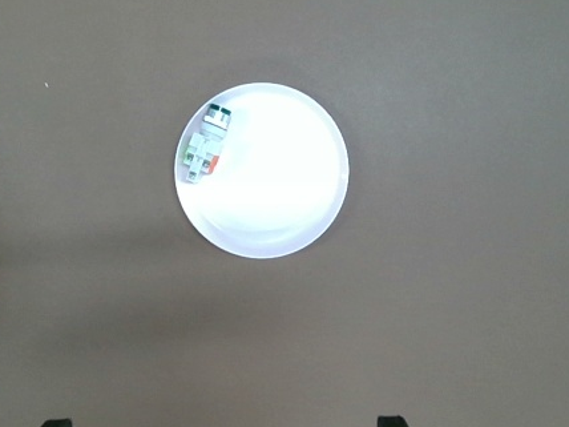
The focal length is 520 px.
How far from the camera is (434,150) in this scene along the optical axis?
0.57 meters

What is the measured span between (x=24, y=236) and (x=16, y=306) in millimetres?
84

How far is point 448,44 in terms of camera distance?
1.830ft

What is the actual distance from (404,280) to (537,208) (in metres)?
0.16

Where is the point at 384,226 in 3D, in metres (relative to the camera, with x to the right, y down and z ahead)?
(0.110, 0.015, 0.576)

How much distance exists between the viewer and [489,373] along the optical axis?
0.59 metres

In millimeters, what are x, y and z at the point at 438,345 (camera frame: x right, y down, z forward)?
(175, 151, 589)

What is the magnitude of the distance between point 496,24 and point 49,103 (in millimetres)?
484

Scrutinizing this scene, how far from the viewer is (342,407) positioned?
59.5 cm

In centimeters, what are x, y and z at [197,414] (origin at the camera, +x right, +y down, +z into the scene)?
(-10.3, 23.8, 59.3)

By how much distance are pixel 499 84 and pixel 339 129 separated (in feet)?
0.57

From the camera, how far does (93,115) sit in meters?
0.56

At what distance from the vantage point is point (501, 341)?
0.59 metres

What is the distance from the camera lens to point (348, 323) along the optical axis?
0.58 meters

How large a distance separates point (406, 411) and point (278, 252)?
24.4cm

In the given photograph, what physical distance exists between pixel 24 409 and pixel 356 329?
1.337ft

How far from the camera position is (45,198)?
565 mm

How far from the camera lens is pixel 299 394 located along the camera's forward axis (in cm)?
59.2

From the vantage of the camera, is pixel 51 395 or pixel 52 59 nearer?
pixel 52 59
